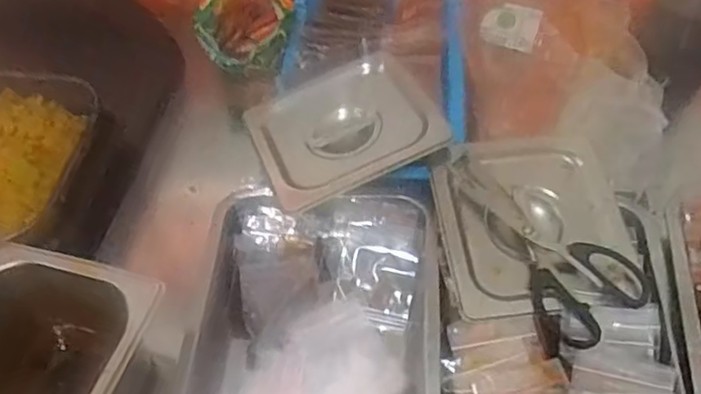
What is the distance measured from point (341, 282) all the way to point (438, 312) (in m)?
0.099

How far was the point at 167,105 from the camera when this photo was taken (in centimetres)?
78.4

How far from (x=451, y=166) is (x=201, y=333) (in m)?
0.268

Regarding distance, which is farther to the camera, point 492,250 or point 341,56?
point 341,56

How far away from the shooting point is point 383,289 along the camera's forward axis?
56.3 centimetres

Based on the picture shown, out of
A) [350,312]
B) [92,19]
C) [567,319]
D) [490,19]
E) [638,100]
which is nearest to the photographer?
[567,319]

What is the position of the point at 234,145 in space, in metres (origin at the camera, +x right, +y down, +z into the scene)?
(-0.136, -0.060, 0.735)

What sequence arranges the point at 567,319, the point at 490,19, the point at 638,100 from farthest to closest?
the point at 490,19, the point at 638,100, the point at 567,319

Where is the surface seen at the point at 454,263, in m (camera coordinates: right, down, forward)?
(0.088, 0.057, 0.532)

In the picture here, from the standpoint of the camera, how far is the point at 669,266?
0.528m

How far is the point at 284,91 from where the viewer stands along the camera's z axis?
0.672 m

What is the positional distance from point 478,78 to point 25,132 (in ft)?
1.592

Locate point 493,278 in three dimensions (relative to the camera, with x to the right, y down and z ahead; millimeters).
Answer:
(120, 68, 524)

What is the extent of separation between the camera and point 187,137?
2.439 feet

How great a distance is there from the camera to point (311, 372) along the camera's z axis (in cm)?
52.7

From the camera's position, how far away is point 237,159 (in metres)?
0.723

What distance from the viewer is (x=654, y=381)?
47.9 cm

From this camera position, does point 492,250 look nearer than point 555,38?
Yes

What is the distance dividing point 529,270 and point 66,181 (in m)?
0.456

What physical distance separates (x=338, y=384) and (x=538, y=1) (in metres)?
0.498

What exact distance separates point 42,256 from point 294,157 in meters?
0.237

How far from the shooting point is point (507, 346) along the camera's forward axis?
0.493m

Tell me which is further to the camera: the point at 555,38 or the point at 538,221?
the point at 555,38
